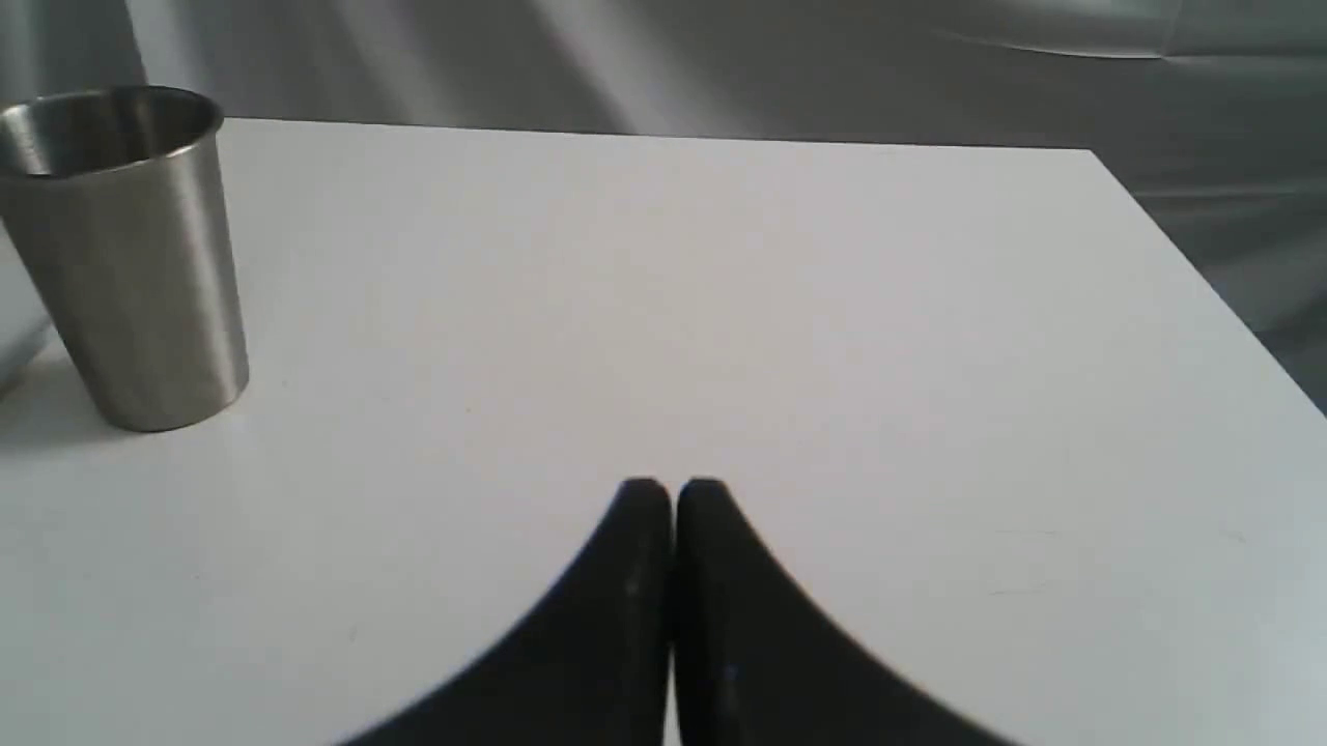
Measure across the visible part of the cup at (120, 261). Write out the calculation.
Physical size ≈ 14.1 cm
Edges: (103, 89), (138, 430)
Size in the image = √((138 − 103)² + (430 − 89)²) = 343 px
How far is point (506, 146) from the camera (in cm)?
66.6
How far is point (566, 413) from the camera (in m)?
0.41
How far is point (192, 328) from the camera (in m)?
0.38
